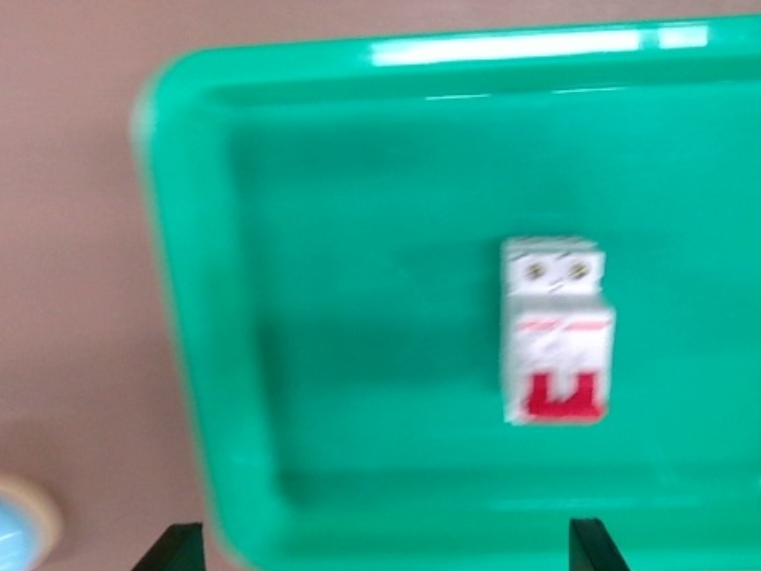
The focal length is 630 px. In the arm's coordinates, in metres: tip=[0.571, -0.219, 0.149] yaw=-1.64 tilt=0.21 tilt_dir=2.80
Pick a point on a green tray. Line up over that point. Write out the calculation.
Green tray: pixel (339, 184)
Where the gripper would land: (419, 326)
Error right in the picture ≈ -0.036 m
Error up in the picture ≈ 0.071 m
Picture right, in the arm's axes = (cos(yaw), sin(yaw)) = (cos(-1.64), sin(-1.64)) = (-0.069, -0.998)
Picture up, in the arm's axes = (-sin(yaw), cos(yaw)) = (0.998, -0.069)
Move = error right · picture right + error up · picture up = -0.036 · (-0.069, -0.998) + 0.071 · (0.998, -0.069) = (0.073, 0.031) m
Goal = tip + move = (0.571, -0.219) + (0.073, 0.031) = (0.644, -0.188) m
Length of the move = √(0.073² + 0.031²) = 0.079 m
Already lined up (within 0.02 m)? 0.079 ≥ 0.02, so no
